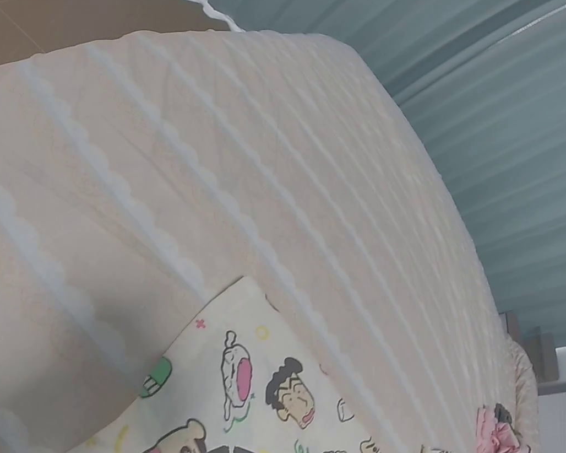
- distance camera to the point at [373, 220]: 0.464 m
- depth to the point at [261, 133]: 0.355 m
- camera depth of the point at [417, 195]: 0.723 m
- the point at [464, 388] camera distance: 0.536 m
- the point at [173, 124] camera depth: 0.263 m
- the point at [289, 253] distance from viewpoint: 0.290 m
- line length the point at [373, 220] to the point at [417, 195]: 0.333 m
